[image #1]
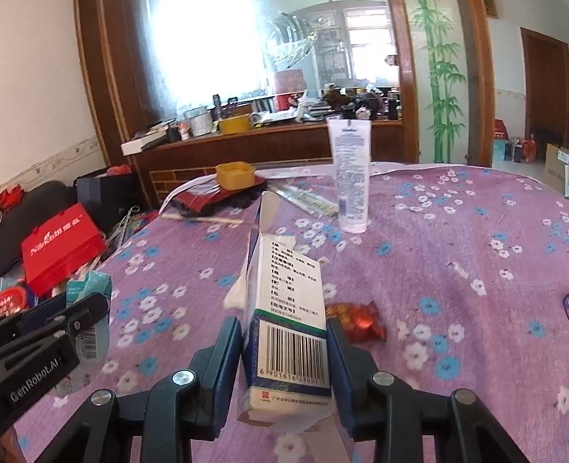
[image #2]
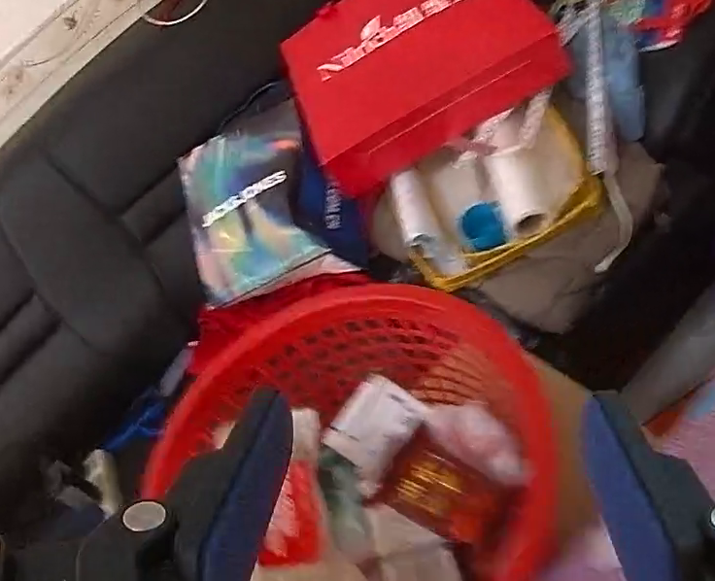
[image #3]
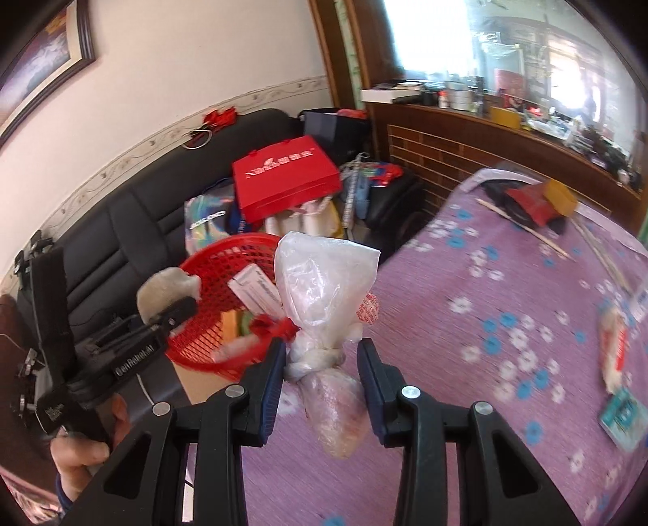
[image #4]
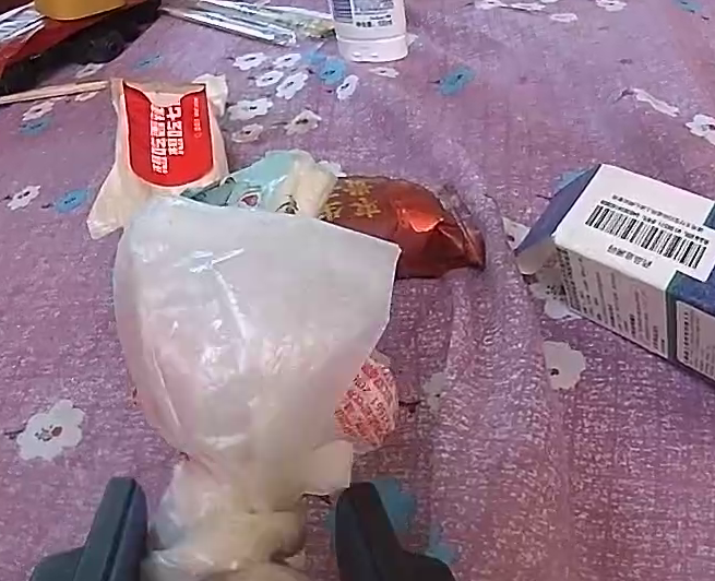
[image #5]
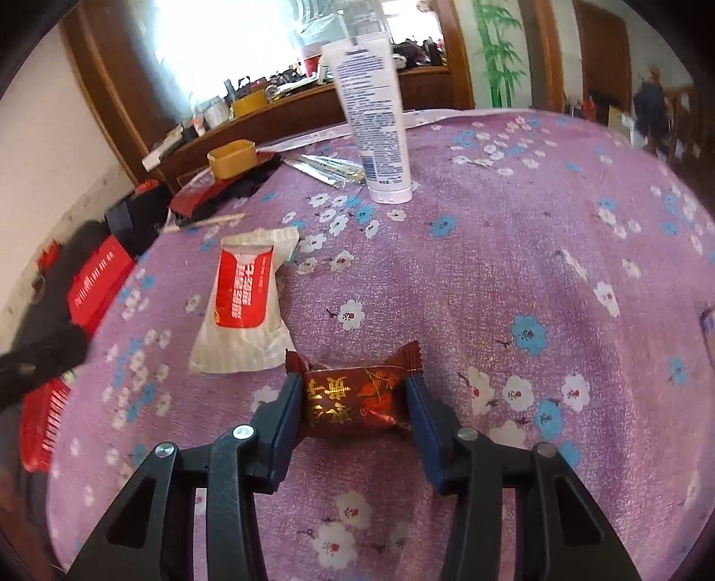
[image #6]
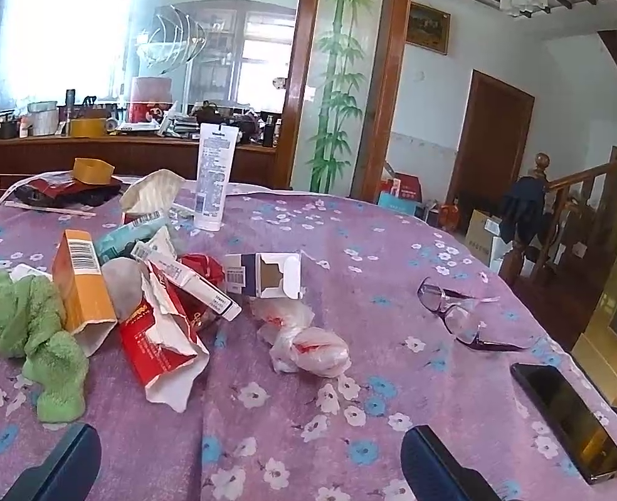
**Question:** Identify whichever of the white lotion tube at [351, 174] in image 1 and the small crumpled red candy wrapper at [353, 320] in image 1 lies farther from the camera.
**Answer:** white lotion tube

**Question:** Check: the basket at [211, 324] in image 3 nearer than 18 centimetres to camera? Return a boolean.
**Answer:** false

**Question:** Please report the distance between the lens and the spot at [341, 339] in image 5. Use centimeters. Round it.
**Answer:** 17

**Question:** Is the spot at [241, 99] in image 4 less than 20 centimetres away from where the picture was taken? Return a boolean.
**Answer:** false

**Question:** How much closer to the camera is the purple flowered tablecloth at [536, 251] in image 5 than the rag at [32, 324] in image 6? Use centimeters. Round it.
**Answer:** 4

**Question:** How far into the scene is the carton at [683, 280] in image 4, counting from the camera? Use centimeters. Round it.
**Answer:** 16

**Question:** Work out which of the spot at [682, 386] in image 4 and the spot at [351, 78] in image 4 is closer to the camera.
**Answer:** spot at [682, 386] in image 4

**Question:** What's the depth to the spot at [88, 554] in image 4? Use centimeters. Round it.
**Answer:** 9

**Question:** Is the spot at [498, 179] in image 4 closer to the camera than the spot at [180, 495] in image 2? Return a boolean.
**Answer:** false

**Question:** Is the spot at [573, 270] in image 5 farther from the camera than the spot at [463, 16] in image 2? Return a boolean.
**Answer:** false

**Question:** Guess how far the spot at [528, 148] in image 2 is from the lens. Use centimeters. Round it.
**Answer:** 71

